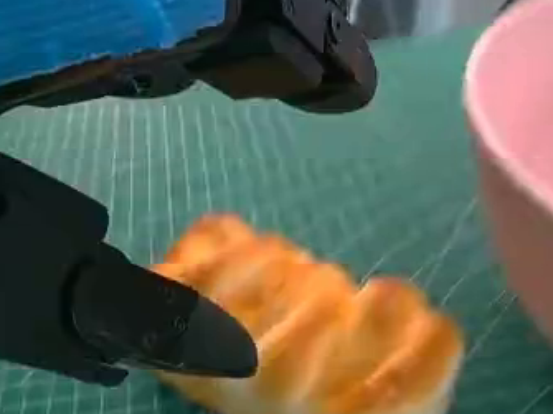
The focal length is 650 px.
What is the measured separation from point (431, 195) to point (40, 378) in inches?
7.37

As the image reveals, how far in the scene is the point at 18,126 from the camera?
0.389 meters

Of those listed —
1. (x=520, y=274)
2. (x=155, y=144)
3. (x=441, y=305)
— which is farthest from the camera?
(x=155, y=144)

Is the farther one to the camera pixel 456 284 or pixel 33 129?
pixel 33 129

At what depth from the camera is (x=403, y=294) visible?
0.195m

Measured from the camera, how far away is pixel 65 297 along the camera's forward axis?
9.1 cm

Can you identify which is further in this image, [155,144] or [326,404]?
[155,144]

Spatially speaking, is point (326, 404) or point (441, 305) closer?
point (326, 404)

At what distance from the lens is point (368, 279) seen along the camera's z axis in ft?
0.869

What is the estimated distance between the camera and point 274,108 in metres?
0.381

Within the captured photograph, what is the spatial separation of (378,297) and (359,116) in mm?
188

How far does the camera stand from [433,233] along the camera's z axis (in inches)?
11.18

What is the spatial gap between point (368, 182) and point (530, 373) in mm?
123

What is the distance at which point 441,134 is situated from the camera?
1.130ft

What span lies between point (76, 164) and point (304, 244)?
0.469 feet

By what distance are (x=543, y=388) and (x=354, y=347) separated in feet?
0.254

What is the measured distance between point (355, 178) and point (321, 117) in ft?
0.199

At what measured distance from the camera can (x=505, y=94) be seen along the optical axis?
0.695ft

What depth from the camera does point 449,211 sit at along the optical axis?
0.965 feet

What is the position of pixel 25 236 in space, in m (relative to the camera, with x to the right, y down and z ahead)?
(-0.034, 0.004, 0.087)

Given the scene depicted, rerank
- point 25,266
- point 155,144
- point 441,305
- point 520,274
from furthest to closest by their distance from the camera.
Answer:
point 155,144, point 441,305, point 520,274, point 25,266

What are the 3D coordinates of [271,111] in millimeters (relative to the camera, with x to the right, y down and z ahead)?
(-3, -56, 377)

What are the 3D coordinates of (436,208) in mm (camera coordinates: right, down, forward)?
(72, 1, 297)
